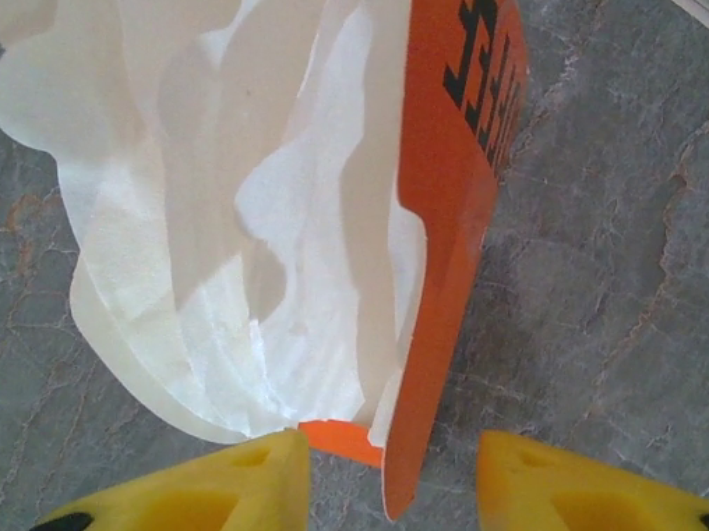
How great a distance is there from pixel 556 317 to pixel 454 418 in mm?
47

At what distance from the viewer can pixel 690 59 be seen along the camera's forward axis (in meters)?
0.165

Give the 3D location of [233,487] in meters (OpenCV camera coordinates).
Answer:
(-0.016, 0.029, 0.072)

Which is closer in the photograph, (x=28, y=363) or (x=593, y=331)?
(x=593, y=331)

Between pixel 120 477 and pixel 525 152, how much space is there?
7.18 inches

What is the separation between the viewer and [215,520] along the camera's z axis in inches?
2.83

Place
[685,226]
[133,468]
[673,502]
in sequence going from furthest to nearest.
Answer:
[133,468]
[685,226]
[673,502]

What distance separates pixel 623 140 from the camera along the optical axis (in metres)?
0.169

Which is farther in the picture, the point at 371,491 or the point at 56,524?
the point at 371,491

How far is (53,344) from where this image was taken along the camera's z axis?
0.209 metres

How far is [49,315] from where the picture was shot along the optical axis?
210 mm

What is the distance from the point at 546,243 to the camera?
0.569 feet

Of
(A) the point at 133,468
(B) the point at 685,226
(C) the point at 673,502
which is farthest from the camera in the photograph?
(A) the point at 133,468

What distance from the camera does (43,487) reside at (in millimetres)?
209

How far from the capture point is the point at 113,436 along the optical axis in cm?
20.4

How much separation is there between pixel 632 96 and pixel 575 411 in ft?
0.339

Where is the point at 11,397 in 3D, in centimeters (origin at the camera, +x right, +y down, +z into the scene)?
(-12.8, 4.9, 21.3)

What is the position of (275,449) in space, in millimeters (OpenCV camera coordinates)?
(-12, 28, 83)

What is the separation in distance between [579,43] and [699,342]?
0.339 feet

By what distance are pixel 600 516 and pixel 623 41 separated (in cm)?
15.6

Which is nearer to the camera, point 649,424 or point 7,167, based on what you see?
point 649,424

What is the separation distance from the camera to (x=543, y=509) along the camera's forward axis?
6.4 cm
